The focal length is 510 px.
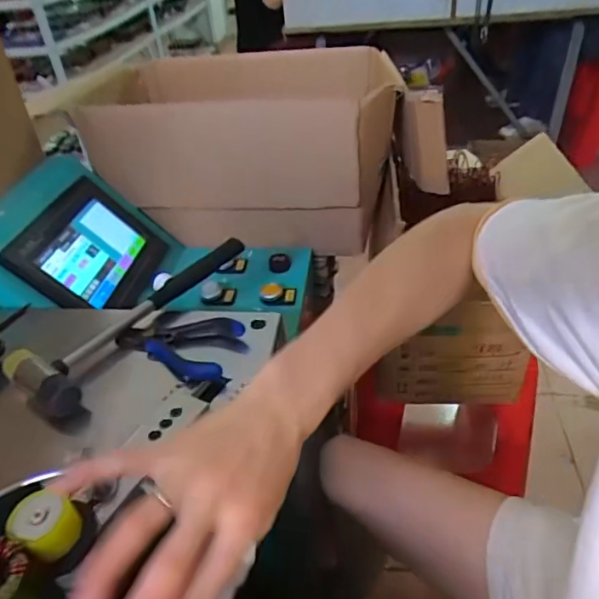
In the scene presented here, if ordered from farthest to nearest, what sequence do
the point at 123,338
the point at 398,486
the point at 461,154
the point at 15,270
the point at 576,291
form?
the point at 461,154
the point at 398,486
the point at 15,270
the point at 123,338
the point at 576,291

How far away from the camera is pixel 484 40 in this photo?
6.103 ft

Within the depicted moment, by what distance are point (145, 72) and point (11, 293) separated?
48.9 cm

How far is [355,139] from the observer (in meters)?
0.62

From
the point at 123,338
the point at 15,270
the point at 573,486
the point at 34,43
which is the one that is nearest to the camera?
the point at 123,338

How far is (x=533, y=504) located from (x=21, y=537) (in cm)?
52.8

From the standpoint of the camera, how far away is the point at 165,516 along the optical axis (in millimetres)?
270

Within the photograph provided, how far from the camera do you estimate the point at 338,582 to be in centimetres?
92.7

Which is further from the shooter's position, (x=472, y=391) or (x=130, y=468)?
(x=472, y=391)

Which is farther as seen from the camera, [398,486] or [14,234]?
[398,486]

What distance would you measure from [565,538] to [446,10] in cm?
176.4

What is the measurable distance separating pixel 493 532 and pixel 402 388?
0.25 meters

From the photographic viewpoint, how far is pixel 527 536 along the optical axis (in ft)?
1.79

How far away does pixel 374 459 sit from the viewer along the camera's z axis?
0.65m

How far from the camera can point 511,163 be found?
0.88 m

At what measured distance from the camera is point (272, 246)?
2.476ft

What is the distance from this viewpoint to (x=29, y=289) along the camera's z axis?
54.8 centimetres

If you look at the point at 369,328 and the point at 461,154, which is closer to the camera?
the point at 369,328

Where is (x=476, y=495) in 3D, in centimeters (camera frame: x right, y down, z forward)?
(20.9, 23.2, 60.8)

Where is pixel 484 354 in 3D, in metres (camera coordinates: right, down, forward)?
(0.260, 0.077, 0.721)

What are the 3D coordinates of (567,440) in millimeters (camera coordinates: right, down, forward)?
(662, 348, 1269)

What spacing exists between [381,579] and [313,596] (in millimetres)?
127

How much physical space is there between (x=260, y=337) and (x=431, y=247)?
18.0 centimetres
